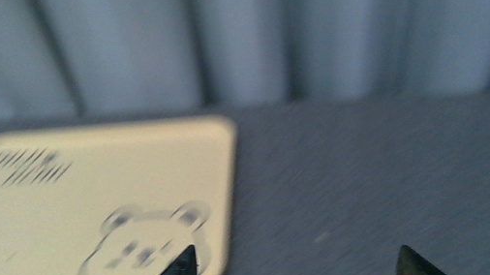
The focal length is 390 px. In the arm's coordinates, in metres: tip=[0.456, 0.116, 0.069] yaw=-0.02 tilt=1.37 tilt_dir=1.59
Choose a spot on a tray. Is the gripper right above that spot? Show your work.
Tray: at (64, 213)
Spot straight below the gripper: below the image
Error right in the image ≈ -0.232 m
Error up in the image ≈ 0.188 m
Image right, in the arm's axes = (cos(yaw), sin(yaw)) = (cos(-0.02), sin(-0.02)) = (1.000, -0.020)
Image up, in the arm's axes = (-sin(yaw), cos(yaw)) = (0.020, 1.000)
Move = error right × image right + error up × image up = -0.232 × (1.000, -0.020) + 0.188 × (0.020, 1.000) = (-0.228, 0.193) m
Target = tip + move = (0.456, 0.116) + (-0.228, 0.193) = (0.228, 0.309) m
Distance to move = √((-0.228)² + 0.193²) = 0.299 m
Lined up (within 0.02 m)? 0.299 ≥ 0.02, so no
